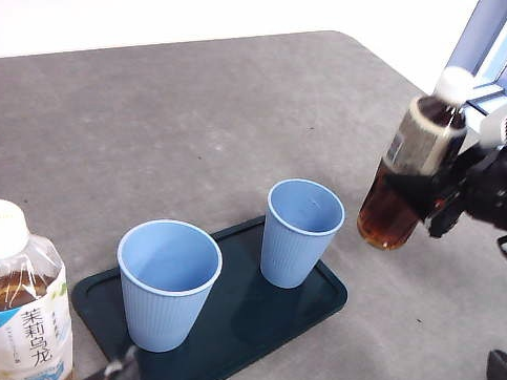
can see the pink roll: No.
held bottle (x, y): (x=412, y=168)
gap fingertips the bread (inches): Not found.
